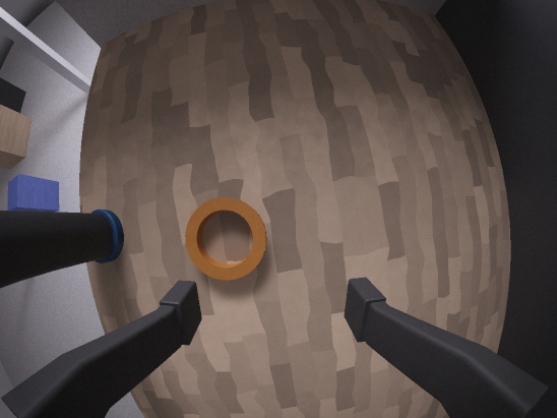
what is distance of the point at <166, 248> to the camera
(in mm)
Roughly 303 millimetres
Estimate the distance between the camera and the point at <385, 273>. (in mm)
Roughly 309 millimetres
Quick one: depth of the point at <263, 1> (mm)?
Roughly 340 millimetres
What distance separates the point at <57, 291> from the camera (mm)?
Roughly 949 millimetres
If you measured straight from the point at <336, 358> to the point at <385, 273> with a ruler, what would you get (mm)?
Roughly 160 millimetres
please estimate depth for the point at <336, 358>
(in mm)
Roughly 298 millimetres
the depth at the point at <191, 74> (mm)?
Roughly 323 millimetres
